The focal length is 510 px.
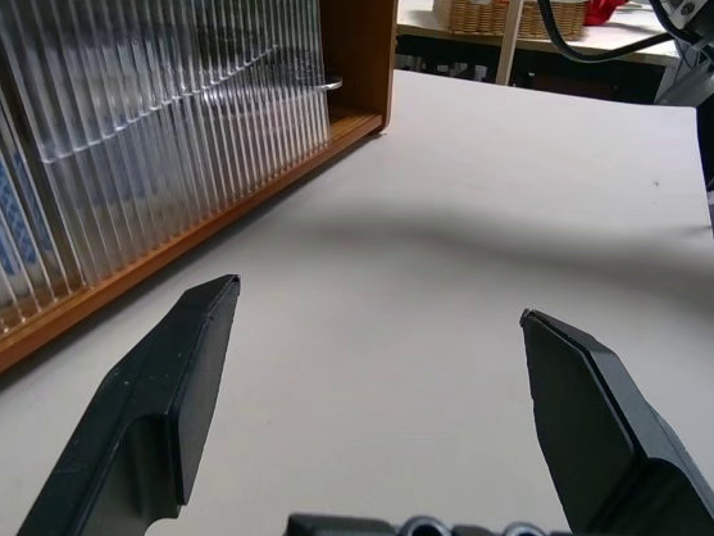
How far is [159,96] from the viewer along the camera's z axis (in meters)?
0.257

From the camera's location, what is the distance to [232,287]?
101 mm

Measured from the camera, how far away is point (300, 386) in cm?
23.4

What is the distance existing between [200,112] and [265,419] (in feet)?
0.574

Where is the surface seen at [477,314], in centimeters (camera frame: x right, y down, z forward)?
(6.6, 2.6, 27.9)

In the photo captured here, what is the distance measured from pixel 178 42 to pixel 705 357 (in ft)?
1.029

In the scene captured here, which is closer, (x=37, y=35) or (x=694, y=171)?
(x=37, y=35)

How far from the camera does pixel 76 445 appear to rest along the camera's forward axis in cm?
6.2

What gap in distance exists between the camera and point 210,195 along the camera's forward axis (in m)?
0.314

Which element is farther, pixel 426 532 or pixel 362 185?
pixel 362 185

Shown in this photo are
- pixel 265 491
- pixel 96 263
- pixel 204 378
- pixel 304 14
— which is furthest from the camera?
pixel 304 14

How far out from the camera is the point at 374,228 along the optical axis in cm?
35.3

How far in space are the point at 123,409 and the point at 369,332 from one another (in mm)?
203

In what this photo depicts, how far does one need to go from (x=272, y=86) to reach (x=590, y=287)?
23.8 cm

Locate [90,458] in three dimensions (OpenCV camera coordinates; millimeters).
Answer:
(-33, 23, 61)

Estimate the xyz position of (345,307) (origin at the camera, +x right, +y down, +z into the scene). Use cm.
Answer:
(-0.6, 2.2, 28.2)

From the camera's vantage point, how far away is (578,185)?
0.421 m

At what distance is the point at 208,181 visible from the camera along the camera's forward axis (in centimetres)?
30.8

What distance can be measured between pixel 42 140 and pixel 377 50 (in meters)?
0.321

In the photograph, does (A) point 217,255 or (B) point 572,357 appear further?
(A) point 217,255

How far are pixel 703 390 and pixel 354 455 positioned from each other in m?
0.170

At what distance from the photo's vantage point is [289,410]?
222 mm

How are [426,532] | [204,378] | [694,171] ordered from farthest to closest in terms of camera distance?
1. [694,171]
2. [204,378]
3. [426,532]
